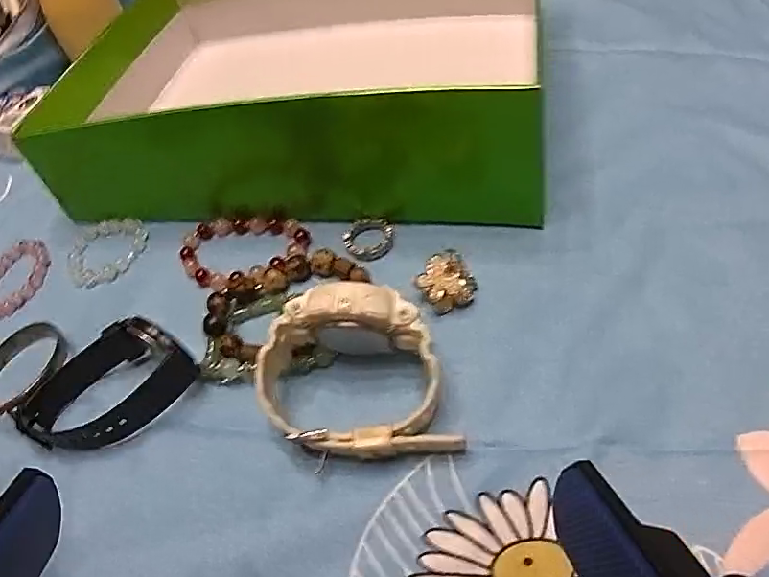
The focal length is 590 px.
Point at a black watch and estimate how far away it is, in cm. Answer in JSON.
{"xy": [124, 341], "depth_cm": 24.9}
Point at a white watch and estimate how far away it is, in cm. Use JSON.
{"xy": [347, 315], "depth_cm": 20.0}
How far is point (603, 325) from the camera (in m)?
0.208
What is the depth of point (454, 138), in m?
0.218
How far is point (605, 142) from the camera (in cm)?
26.4
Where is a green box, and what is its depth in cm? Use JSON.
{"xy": [395, 34], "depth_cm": 37.3}
